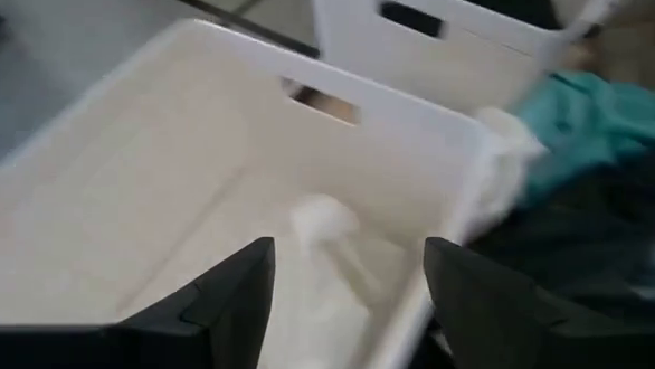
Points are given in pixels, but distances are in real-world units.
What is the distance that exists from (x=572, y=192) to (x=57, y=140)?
43.6 centimetres

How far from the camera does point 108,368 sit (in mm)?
34

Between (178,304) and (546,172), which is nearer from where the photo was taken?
(178,304)

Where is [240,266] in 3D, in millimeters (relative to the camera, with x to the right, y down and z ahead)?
(-20, 19, 82)

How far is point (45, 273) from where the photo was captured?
0.306 meters

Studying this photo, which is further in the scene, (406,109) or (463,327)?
(406,109)

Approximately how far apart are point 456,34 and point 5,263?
1.414 feet

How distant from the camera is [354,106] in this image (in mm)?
299

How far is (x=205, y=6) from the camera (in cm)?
213.3

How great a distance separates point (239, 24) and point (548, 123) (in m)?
2.010

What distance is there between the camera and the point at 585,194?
1.066 feet

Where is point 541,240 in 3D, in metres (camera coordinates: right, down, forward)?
(0.171, 0.045, 0.289)

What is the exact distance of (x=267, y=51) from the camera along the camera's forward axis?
30.8cm

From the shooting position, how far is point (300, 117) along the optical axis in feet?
1.128

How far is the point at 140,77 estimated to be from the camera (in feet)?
1.033

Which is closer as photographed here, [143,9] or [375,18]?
[375,18]

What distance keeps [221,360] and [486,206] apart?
11.21 inches

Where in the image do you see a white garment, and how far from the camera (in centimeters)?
[325, 229], 34.4 centimeters
